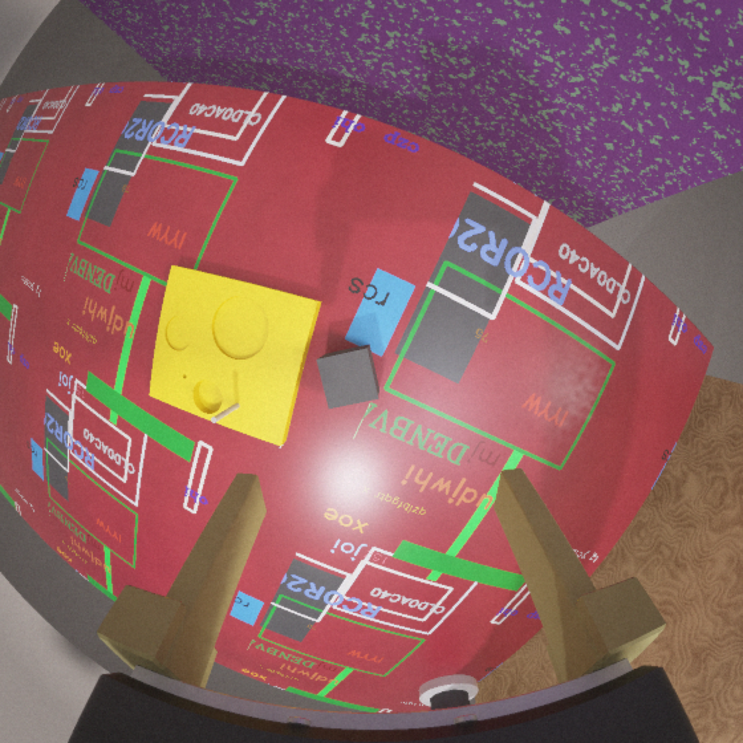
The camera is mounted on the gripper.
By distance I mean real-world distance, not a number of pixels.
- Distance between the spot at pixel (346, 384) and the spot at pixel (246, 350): 0.092 meters
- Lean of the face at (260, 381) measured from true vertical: 90°
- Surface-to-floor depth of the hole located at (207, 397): 0.011 meters
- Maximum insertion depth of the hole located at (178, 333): 0.003 meters
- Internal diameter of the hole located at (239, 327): 0.052 meters
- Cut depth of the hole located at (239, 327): 0.005 meters
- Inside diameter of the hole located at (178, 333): 0.030 meters
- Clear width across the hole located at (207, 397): 0.030 meters
